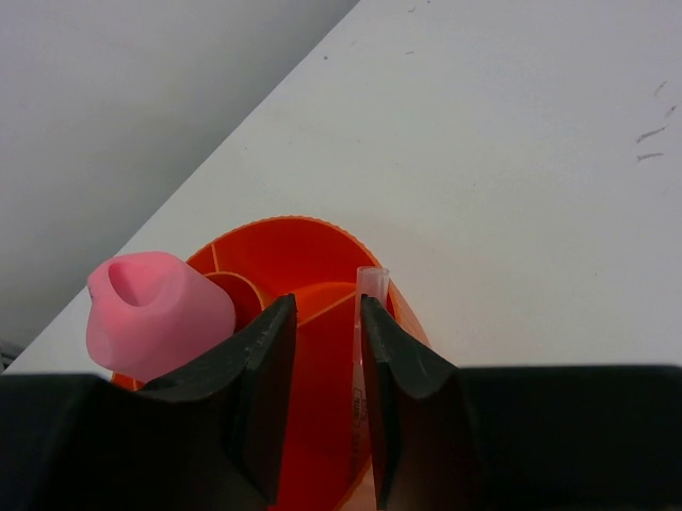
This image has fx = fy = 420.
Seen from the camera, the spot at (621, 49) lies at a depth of 30.0 centimeters.
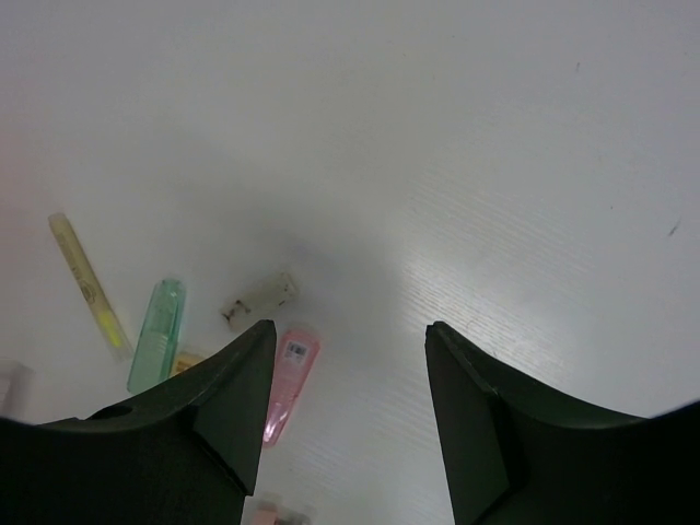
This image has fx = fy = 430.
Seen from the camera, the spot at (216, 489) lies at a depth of 8.5 centimeters.
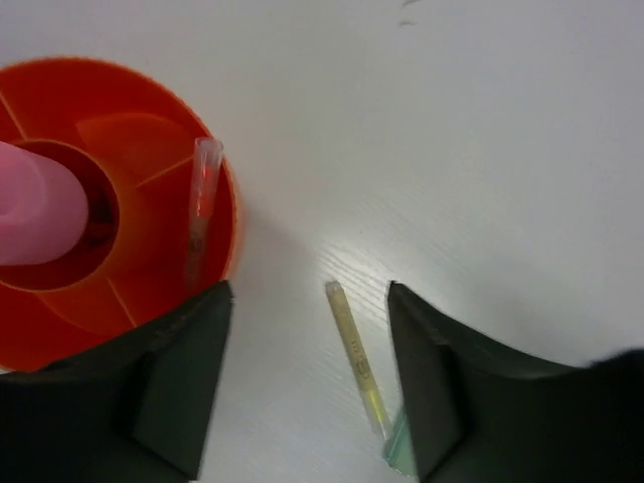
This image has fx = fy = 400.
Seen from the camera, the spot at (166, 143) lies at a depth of 24.7 centimeters.
